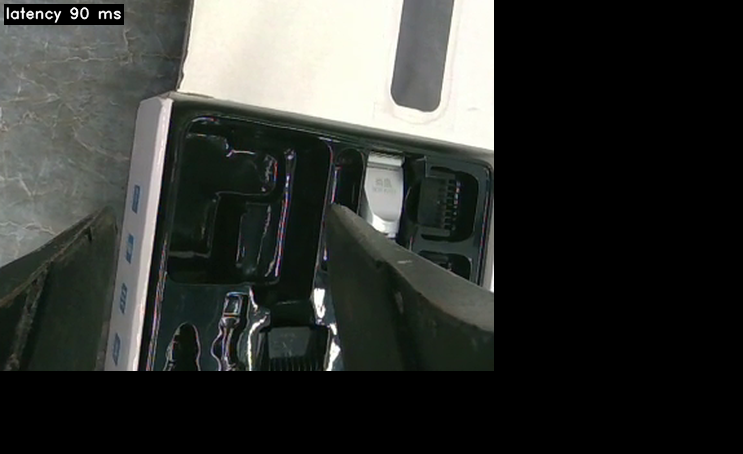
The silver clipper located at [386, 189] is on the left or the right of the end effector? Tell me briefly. The answer is right.
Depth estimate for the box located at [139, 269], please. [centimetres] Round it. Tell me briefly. Somewhere near 27 cm.
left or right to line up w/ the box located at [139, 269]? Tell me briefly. Left, no doubt.
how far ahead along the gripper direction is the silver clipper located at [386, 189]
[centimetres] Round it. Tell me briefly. Roughly 13 cm ahead of the tips.
